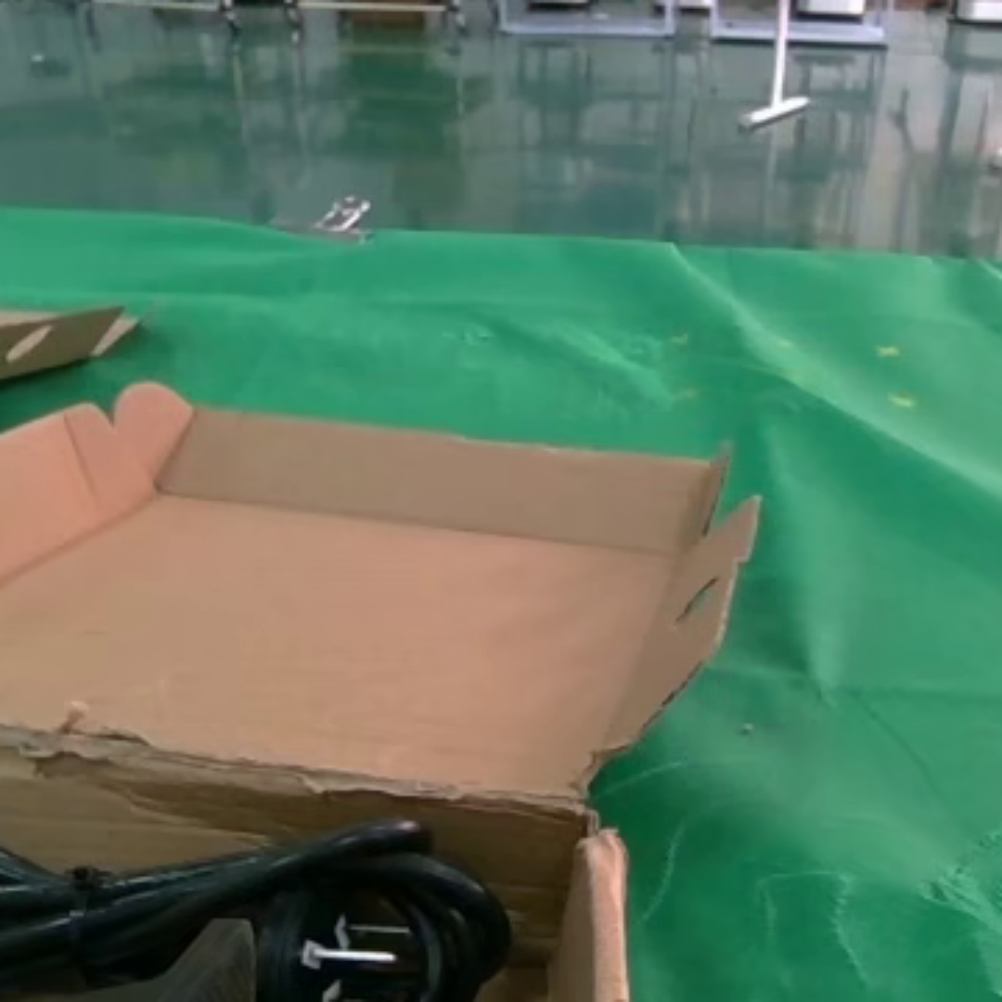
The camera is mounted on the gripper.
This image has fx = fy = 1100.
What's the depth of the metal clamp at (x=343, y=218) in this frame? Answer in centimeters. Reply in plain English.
Roughly 76.6 centimeters.

